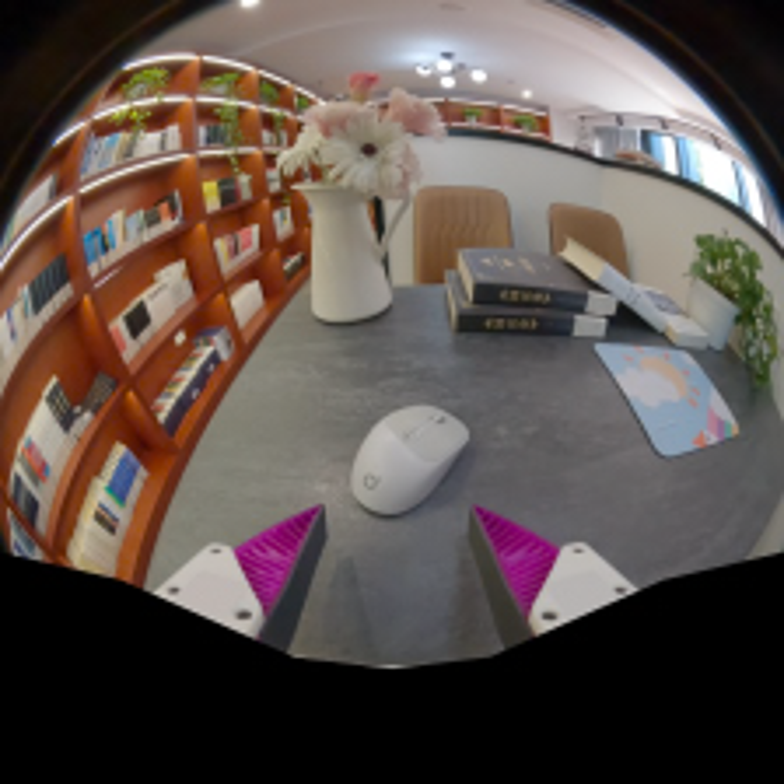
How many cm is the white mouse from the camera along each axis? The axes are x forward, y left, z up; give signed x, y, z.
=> (21.2, -0.6, -4.8)
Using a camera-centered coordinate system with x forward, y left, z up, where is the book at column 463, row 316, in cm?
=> (38.4, -9.2, 9.7)
